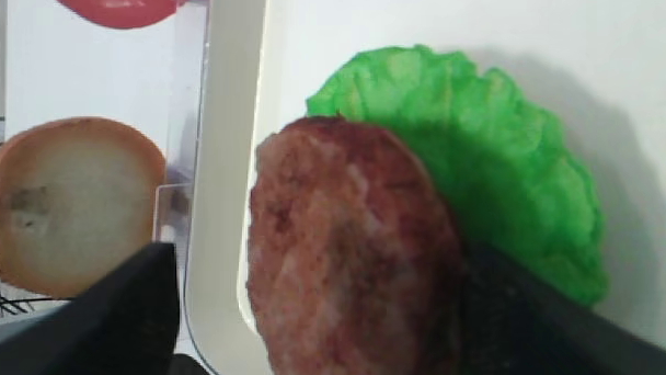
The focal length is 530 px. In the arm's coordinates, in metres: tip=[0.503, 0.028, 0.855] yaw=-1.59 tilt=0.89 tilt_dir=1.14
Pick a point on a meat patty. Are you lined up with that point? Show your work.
Meat patty: at (354, 246)
Going straight down, the gripper lands at: (351, 268)
Error right in the picture ≈ 0.001 m
Error up in the picture ≈ 0.005 m
Picture right, in the arm's axes = (cos(yaw), sin(yaw)) = (cos(-1.59), sin(-1.59)) = (-0.019, -1.000)
Picture up, in the arm's axes = (-sin(yaw), cos(yaw)) = (1.000, -0.019)
Move = error right * picture right + error up * picture up = 0.001 * (-0.019, -1.000) + 0.005 * (1.000, -0.019) = (0.005, -0.001) m
Target = tip + move = (0.503, 0.028) + (0.005, -0.001) = (0.508, 0.027) m
Length of the move = sqrt(0.005^2 + (-0.001)^2) = 0.005 m
Lined up (within 0.02 m)? 0.005 < 0.02, so yes
